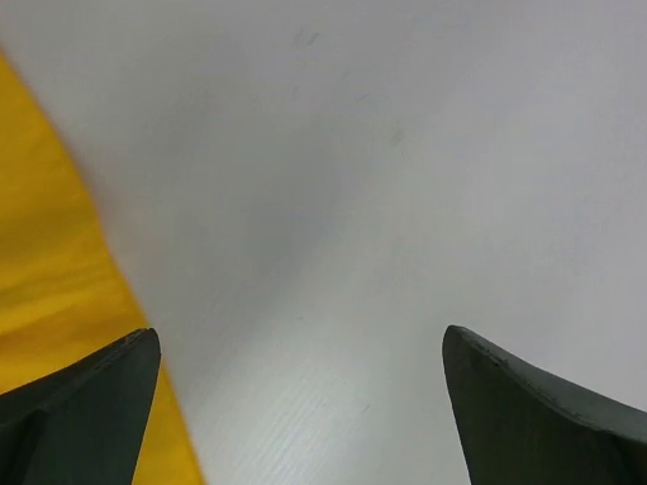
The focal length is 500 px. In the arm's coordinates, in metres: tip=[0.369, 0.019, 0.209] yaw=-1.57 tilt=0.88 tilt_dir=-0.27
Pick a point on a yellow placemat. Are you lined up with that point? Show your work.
Yellow placemat: at (6, 289)
Going straight down, the gripper lands at: (217, 298)
Offset right in the image ≈ -0.125 m
Offset up in the image ≈ 0.009 m
Image right, in the arm's axes = (cos(yaw), sin(yaw)) = (cos(-1.57), sin(-1.57)) = (0.001, -1.000)
Image up, in the arm's axes = (-sin(yaw), cos(yaw)) = (1.000, 0.001)
Move = offset right × image right + offset up × image up = -0.125 × (0.001, -1.000) + 0.009 × (1.000, 0.001) = (0.009, 0.125) m
Goal = tip + move = (0.369, 0.019) + (0.009, 0.125) = (0.378, 0.144) m
Length of the move = √(0.009² + 0.125²) = 0.125 m
Lined up (within 0.02 m)? 0.125 ≥ 0.02, so no
